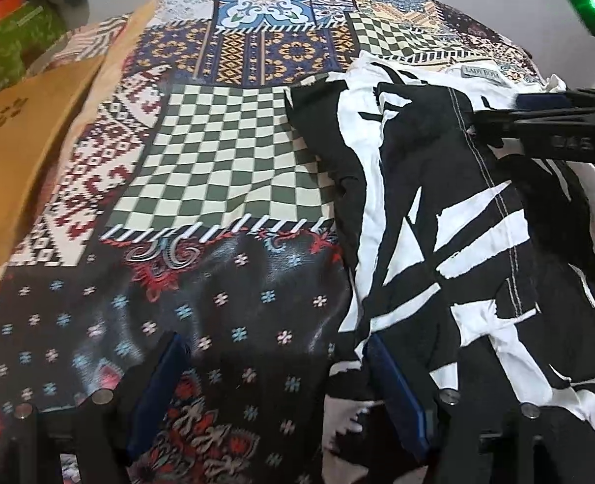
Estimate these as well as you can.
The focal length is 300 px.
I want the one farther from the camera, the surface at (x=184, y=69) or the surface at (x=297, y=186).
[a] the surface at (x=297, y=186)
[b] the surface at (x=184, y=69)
[b] the surface at (x=184, y=69)
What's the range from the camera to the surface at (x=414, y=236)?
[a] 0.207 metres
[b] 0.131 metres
[b] 0.131 metres
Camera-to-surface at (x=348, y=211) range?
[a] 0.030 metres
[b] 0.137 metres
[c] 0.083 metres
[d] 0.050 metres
[b] 0.137 metres
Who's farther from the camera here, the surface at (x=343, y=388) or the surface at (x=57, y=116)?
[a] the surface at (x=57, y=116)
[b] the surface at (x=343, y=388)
[a] the surface at (x=57, y=116)
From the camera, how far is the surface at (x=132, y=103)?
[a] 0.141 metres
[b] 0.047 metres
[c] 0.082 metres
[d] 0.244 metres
[d] 0.244 metres
